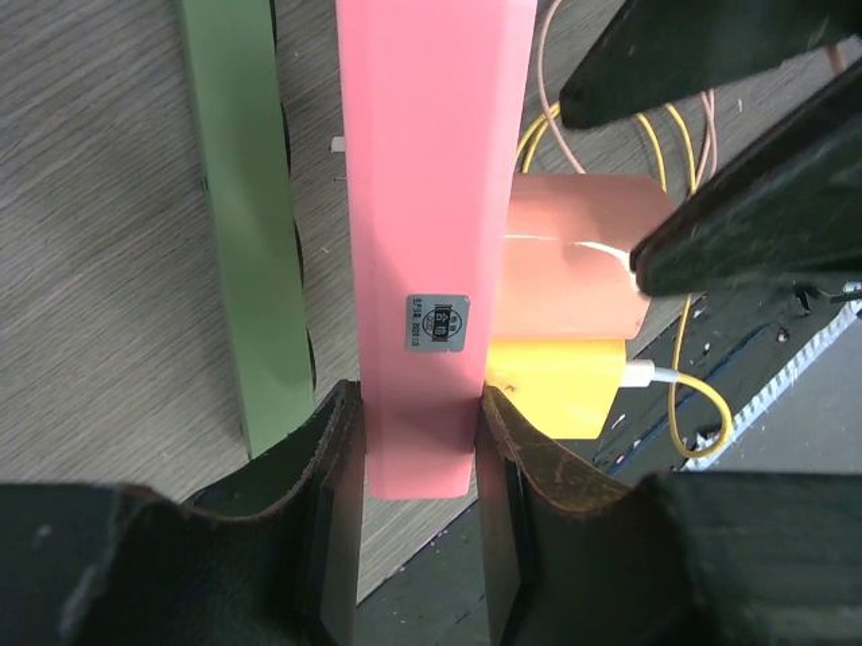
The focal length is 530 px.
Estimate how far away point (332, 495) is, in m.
0.09
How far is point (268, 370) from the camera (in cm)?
20.7
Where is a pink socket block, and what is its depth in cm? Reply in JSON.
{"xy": [433, 70], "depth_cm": 8.1}
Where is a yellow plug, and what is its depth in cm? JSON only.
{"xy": [560, 384], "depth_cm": 15.0}
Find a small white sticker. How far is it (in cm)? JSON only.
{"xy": [435, 315], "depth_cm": 11.2}
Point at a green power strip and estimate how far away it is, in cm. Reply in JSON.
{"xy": [229, 32], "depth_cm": 17.6}
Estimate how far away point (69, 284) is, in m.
0.21
